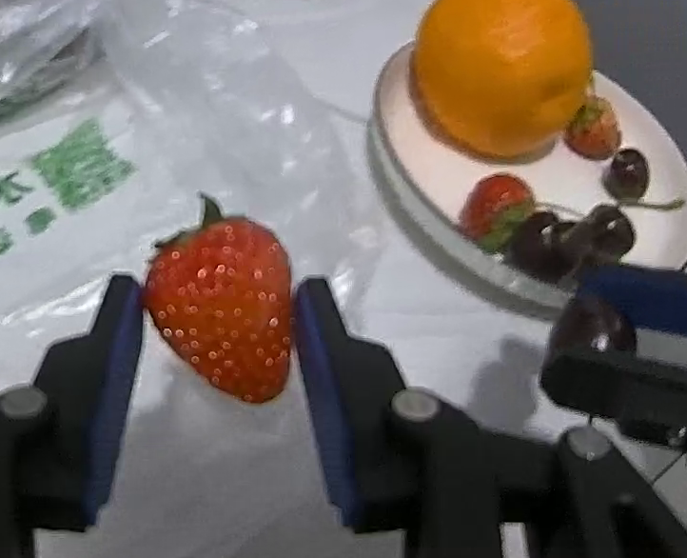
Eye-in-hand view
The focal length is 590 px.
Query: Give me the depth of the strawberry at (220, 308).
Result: about 11.2 cm
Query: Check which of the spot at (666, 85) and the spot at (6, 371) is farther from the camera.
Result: the spot at (666, 85)
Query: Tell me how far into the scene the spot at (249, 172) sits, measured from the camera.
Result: about 21.9 cm
